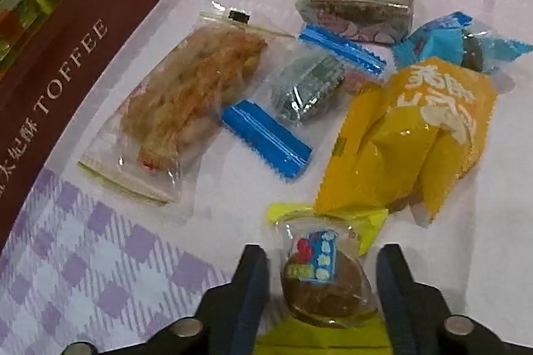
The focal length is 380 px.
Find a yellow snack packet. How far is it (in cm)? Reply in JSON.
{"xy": [412, 134], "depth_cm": 11.0}
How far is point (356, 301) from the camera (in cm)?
10.4
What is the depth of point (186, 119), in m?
0.138
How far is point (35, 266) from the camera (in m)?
0.134
